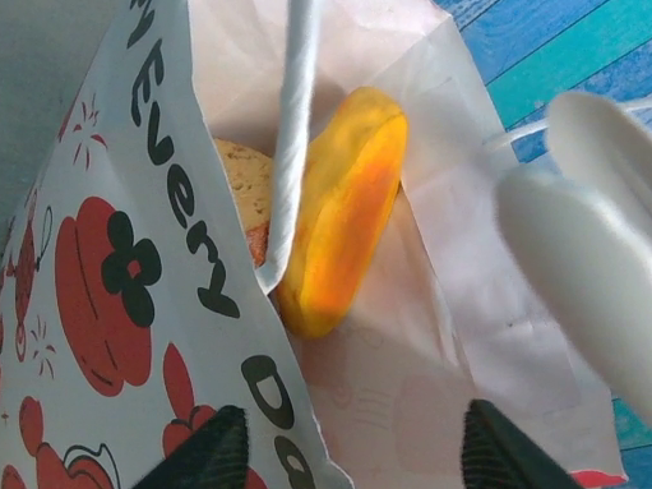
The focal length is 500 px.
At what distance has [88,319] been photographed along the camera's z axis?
0.15 meters

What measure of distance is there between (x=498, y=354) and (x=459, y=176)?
7.8 centimetres

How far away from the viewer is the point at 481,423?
0.08 metres

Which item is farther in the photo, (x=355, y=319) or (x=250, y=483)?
(x=355, y=319)

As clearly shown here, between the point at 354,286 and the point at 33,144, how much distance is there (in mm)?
249

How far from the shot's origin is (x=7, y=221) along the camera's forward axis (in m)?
0.32

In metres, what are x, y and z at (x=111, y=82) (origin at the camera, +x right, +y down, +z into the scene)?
(-0.057, -0.043, 0.135)

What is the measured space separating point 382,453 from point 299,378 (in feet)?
0.57

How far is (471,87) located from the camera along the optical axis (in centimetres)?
21.6

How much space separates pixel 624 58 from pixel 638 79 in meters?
0.05

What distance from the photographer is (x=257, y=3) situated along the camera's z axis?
19.4 cm

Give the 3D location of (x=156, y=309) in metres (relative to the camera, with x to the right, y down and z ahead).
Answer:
(-0.043, 0.017, 0.128)

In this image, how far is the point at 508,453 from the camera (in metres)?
0.07

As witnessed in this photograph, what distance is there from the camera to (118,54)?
0.439 ft

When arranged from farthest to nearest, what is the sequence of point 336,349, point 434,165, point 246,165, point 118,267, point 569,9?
point 569,9 > point 336,349 > point 246,165 > point 434,165 > point 118,267

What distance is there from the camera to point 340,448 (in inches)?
10.01

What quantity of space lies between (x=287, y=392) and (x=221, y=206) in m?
0.04

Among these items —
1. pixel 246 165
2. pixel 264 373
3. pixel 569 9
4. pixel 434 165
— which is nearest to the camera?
pixel 264 373

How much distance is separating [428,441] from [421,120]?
0.15 meters

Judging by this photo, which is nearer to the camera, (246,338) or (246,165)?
(246,338)

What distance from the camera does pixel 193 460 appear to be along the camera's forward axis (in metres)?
0.07

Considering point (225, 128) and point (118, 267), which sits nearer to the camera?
point (118, 267)

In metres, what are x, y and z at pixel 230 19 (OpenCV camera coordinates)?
(-0.038, -0.088, 0.200)
